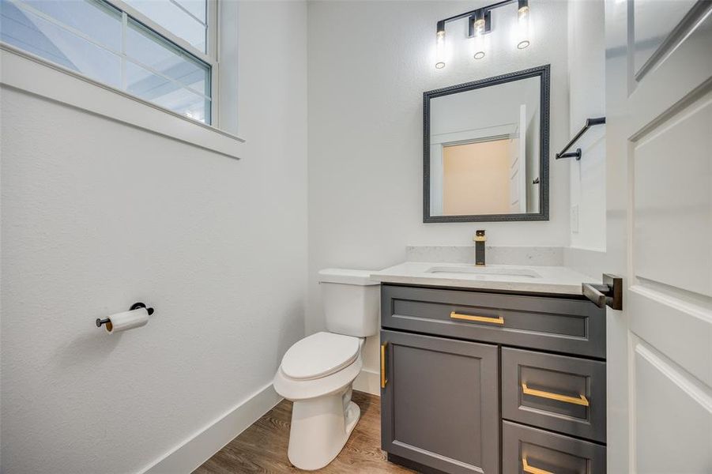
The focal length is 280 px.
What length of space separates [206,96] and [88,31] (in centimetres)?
50

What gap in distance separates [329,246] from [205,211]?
874 mm

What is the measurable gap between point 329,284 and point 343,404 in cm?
65

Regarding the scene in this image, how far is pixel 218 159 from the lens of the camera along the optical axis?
1.39 meters

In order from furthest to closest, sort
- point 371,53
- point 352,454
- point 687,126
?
point 371,53, point 352,454, point 687,126

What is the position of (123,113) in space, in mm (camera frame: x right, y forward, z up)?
(-846, 1018, 450)

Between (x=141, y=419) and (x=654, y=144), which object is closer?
(x=654, y=144)

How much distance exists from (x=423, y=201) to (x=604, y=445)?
4.16 ft

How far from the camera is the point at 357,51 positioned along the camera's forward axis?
1.91 metres

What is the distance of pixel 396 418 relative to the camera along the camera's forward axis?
1230mm

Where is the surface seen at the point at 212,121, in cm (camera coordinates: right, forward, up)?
(-79, 153, 63)

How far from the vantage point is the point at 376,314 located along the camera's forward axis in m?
1.67

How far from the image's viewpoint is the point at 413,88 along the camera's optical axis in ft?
5.75

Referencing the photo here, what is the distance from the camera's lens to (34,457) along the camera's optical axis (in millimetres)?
828

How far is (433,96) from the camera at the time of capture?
1.69 metres

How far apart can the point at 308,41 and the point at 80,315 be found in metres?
2.14

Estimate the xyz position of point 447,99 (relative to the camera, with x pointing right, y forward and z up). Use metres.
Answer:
(0.54, 1.66, 0.81)

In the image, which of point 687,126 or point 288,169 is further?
point 288,169

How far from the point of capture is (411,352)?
47.2 inches

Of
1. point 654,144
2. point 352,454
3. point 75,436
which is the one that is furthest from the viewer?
point 352,454

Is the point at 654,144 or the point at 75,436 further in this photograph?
the point at 75,436

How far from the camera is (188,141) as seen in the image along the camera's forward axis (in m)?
1.24

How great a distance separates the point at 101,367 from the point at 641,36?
5.50ft
